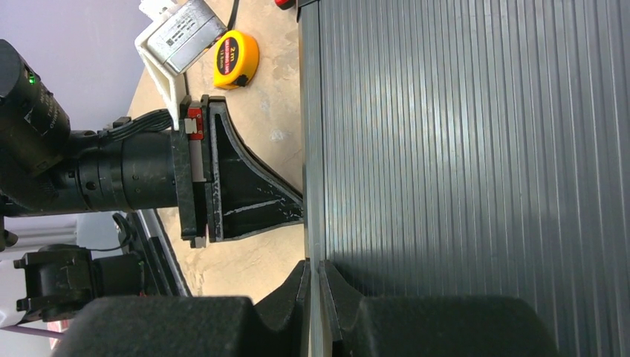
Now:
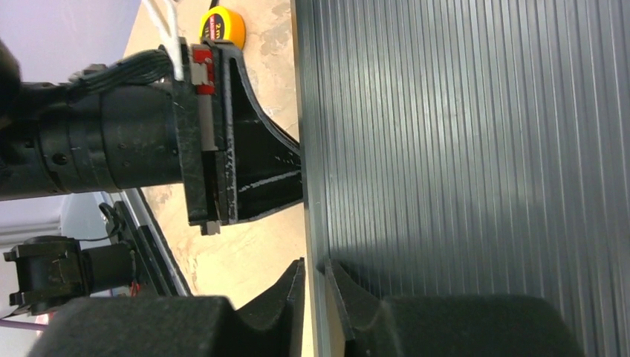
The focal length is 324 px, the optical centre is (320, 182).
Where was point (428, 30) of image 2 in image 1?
[430, 82]
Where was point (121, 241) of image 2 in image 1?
[132, 251]
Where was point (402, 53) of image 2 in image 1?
[404, 102]
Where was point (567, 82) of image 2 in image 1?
[568, 146]
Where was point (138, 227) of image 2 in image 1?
[149, 238]
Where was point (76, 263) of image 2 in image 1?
[86, 271]
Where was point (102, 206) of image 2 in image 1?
[115, 216]
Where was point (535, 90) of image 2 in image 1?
[535, 151]
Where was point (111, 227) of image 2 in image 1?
[123, 236]
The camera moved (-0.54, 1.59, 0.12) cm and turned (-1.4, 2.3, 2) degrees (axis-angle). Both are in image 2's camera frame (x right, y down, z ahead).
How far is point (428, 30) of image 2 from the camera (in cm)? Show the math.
Match in image 1: (430, 82)
Lens distortion: small
Without the rotation = (430, 82) rotated by (1.4, -2.3, -2) degrees = (413, 71)
Disparity in y = 71 - 30 = 41 px
Pixels from centre = 71 - 182 = -111 px
Depth = (focal length * move down - pixels from centre * move ahead) / disparity = (324 * 1.59 - (-111) * 0.12) / 41 = (515.16 - (-13.32)) / 41 = 528.48 / 41 = 12.9 cm
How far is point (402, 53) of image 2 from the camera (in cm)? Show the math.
Match in image 1: (404, 102)
Lens distortion: small
Without the rotation = (404, 102) rotated by (1.4, -2.3, -2) degrees = (388, 92)
Disparity in y = 92 - 53 = 39 px
Pixels from centre = 92 - 182 = -90 px
Depth = (focal length * move down - pixels from centre * move ahead) / disparity = (324 * 1.59 - (-90) * 0.12) / 39 = (515.16 - (-10.8)) / 39 = 525.96 / 39 = 13.5 cm
